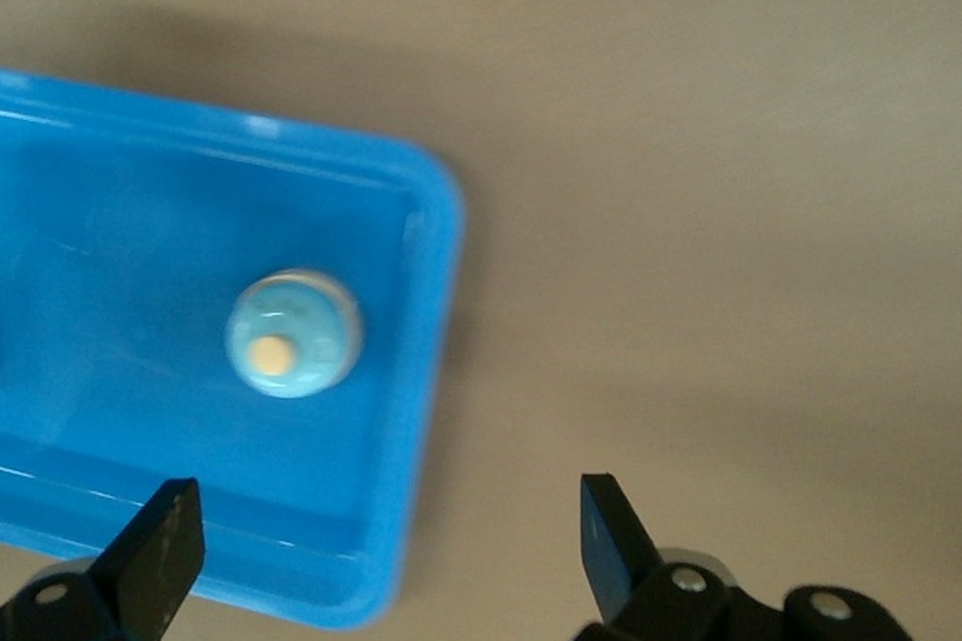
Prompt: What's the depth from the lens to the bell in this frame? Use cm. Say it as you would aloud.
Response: Thirty centimetres.

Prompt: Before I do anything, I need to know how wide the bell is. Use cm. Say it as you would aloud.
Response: Seven centimetres.

